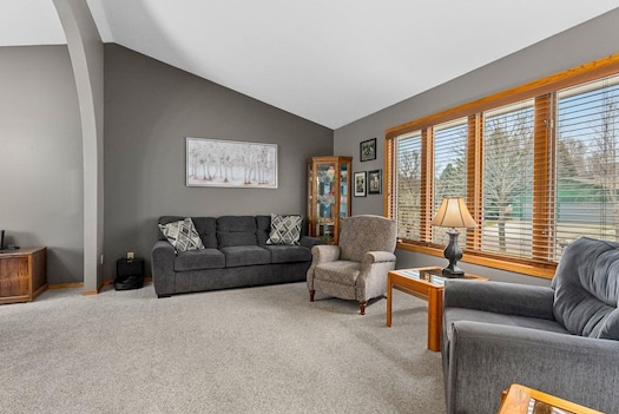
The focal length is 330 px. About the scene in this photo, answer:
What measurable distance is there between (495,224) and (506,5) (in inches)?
68.6

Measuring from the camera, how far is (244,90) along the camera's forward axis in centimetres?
492

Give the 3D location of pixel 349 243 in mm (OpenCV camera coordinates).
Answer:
(462, 433, 3948)

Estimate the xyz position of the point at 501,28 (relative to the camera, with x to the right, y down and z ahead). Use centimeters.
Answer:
(146, -136, 261)

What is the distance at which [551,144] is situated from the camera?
266 centimetres

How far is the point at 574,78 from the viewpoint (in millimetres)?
2459

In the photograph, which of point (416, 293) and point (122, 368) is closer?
point (122, 368)

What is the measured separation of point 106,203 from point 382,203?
371 cm

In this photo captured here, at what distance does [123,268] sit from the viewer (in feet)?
13.3

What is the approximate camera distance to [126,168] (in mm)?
4390

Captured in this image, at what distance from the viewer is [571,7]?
7.53 feet

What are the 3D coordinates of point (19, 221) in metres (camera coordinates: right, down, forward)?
(-3.50, 0.17, 3.80)

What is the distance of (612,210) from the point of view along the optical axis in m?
2.31

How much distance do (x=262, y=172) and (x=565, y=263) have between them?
398 cm

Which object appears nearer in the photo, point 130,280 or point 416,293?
point 416,293

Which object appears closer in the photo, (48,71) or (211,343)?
(211,343)

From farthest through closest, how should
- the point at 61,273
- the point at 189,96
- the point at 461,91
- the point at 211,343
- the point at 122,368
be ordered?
the point at 189,96 → the point at 61,273 → the point at 461,91 → the point at 211,343 → the point at 122,368

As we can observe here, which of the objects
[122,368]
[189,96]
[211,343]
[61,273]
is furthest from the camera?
[189,96]

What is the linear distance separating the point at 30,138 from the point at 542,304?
5.29m

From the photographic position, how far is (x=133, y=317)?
3048 millimetres

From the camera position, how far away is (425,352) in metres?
2.46

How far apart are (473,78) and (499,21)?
747mm

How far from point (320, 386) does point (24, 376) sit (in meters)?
1.84
